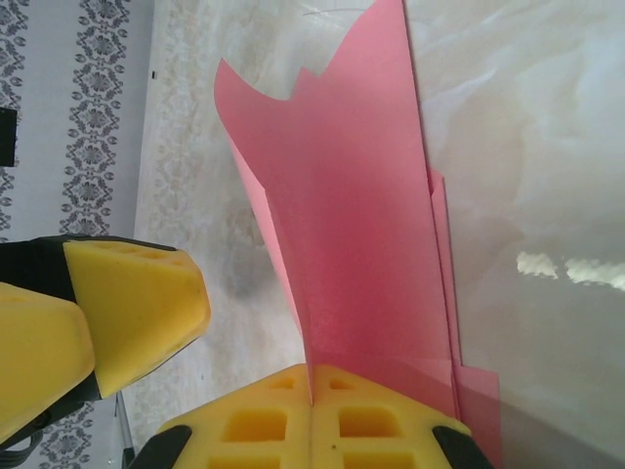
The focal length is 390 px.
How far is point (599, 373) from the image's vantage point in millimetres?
61

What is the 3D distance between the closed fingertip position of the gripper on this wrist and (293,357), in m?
0.051

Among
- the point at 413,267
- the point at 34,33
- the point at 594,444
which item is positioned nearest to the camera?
the point at 594,444

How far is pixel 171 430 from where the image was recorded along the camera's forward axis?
0.062 m

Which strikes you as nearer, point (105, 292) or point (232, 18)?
point (105, 292)

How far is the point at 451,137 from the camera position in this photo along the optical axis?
0.293 ft

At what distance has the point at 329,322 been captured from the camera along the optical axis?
0.116 meters

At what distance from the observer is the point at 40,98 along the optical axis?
1.830 feet

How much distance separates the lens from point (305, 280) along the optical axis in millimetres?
123

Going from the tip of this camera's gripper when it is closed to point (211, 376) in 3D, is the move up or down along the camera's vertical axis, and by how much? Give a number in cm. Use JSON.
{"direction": "down", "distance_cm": 4.4}

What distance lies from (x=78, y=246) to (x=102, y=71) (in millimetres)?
588

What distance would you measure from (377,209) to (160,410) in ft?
1.022

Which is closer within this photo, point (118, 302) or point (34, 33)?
point (118, 302)

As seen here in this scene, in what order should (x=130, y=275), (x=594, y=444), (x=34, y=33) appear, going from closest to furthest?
(x=594, y=444), (x=130, y=275), (x=34, y=33)

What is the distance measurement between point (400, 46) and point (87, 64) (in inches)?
25.17

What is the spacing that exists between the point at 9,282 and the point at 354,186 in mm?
117

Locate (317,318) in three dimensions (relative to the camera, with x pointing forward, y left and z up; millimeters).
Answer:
(119, -2, -25)

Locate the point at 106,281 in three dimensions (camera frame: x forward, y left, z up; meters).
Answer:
(0.119, 0.064, -0.014)

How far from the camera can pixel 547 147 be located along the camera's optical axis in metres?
0.071

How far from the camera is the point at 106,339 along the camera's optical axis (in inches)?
4.71

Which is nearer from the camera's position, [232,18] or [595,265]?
[595,265]

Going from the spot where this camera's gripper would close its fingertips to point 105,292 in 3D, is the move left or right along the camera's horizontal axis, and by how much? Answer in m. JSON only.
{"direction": "left", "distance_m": 0.065}

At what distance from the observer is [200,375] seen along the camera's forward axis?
0.237 meters

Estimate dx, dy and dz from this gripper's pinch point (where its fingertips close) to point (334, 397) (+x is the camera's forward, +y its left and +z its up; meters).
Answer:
(-0.020, -0.003, 0.005)

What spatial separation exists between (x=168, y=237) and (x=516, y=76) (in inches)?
12.94

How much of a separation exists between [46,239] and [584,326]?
0.152 meters

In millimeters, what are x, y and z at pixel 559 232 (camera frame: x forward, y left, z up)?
(67, -44, 1)
